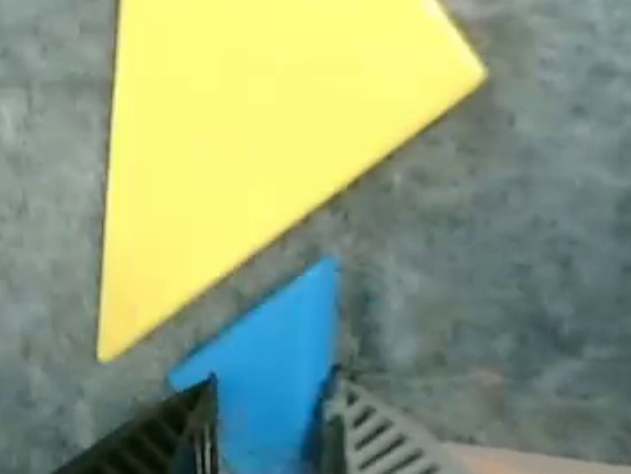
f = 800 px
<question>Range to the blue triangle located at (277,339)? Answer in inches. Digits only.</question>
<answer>4.7</answer>
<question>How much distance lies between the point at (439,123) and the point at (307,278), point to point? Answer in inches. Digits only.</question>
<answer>1.1</answer>
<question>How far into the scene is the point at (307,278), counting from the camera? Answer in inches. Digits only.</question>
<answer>4.7</answer>
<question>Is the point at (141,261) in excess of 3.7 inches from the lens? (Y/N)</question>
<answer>Y</answer>
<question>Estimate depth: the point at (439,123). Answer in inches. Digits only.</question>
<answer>4.5</answer>
